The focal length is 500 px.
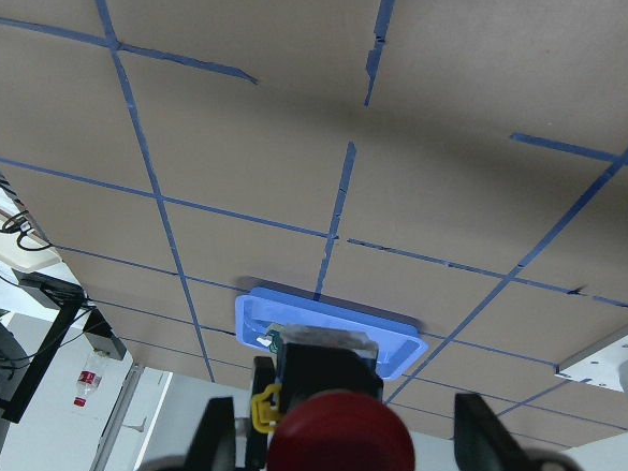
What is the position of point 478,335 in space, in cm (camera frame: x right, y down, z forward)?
(27.1, 16.5, 82.2)

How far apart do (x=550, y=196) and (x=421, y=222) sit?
143 mm

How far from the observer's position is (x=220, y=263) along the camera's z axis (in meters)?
0.794

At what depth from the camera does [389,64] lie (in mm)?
416

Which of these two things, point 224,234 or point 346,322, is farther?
point 346,322

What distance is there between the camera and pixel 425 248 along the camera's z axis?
635 millimetres

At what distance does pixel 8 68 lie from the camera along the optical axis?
20.17 inches

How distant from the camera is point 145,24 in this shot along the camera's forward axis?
1.413ft

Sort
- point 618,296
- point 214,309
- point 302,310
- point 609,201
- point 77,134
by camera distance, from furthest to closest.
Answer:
1. point 214,309
2. point 302,310
3. point 618,296
4. point 77,134
5. point 609,201

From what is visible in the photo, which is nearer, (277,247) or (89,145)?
(89,145)

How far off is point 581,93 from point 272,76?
0.261 m

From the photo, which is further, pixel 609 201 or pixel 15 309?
pixel 15 309

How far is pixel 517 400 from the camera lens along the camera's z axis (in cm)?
105.3

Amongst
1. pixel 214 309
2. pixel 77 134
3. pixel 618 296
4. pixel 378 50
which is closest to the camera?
pixel 378 50

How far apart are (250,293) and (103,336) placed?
0.717 m

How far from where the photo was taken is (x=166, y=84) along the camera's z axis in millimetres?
485

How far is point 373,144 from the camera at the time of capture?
49.7cm

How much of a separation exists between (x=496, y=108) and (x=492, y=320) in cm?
42.9

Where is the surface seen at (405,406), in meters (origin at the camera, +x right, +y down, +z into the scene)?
(0.232, 0.435, 1.266)

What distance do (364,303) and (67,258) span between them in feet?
1.799

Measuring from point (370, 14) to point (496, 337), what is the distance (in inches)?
23.76

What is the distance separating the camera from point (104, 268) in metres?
0.917

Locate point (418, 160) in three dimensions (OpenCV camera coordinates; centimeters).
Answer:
(10.5, -7.6, 50.4)
